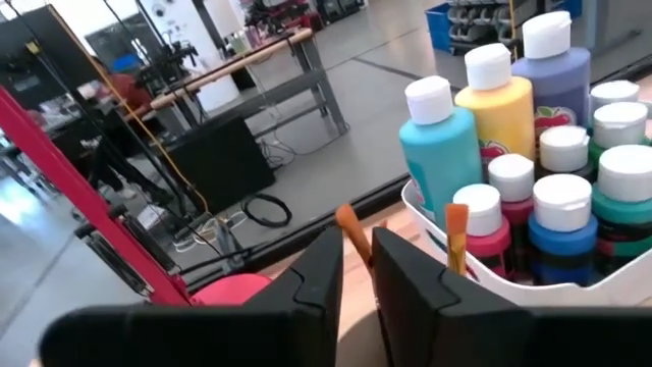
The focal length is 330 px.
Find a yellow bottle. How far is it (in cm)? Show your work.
Position in the image: (496, 95)
Opposite edges: (483, 46), (506, 153)
Apparent size = sqrt((506 - 483)^2 + (153 - 46)^2) = 109 px
True size ≈ 7.4 cm
Distance from the camera = focal length * true size / apparent size = 330 * 7.4 / 109 = 22.4 cm
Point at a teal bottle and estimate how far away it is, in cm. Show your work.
Position in the image: (438, 136)
Opposite edges: (406, 162), (476, 141)
Apparent size = sqrt((476 - 406)^2 + (162 - 141)^2) = 73 px
True size ≈ 4.7 cm
Distance from the camera = focal length * true size / apparent size = 330 * 4.7 / 73 = 21.2 cm
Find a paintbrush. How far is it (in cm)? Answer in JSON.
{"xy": [458, 222], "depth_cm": 11.9}
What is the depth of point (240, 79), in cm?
489.8
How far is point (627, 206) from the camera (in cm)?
18.7
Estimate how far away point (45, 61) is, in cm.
168.7
